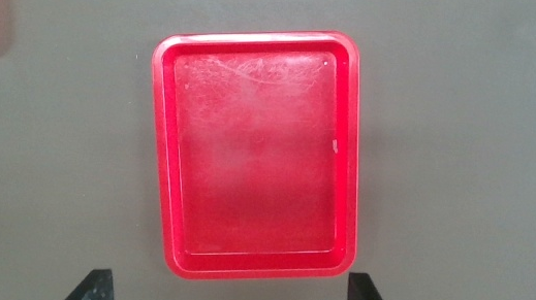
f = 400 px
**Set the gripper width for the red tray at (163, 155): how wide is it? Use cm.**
26.8

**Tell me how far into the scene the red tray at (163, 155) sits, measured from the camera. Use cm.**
53.1

